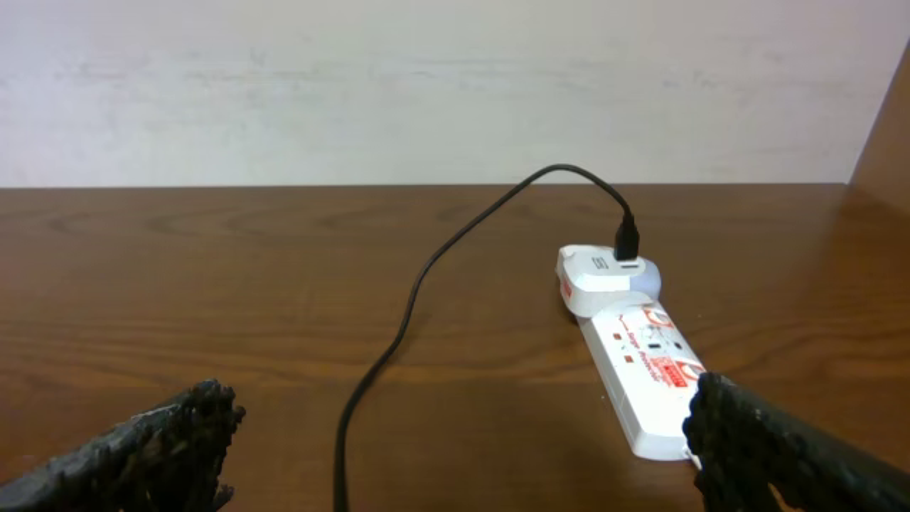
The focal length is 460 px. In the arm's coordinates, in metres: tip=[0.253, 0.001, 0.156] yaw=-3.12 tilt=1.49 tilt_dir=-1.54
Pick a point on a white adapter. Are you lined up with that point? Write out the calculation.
White adapter: at (649, 364)
Going straight down, the gripper lands: below the image
Offset right in the image ≈ 0.125 m
Offset up in the image ≈ 0.163 m
Image right, in the arm's axes = (cos(yaw), sin(yaw)) = (cos(-3.12), sin(-3.12)) = (-1.000, -0.022)
Image up, in the arm's axes = (-sin(yaw), cos(yaw)) = (0.022, -1.000)
Move = offset right × image right + offset up × image up = 0.125 × (-1.000, -0.022) + 0.163 × (0.022, -1.000) = (-0.121, -0.166) m
Goal = tip + move = (0.253, 0.001) + (-0.121, -0.166) = (0.132, -0.165) m
Distance to move = √((-0.121)² + (-0.166)²) = 0.205 m
Lined up (within 0.02 m)? 0.205 ≥ 0.02, so no
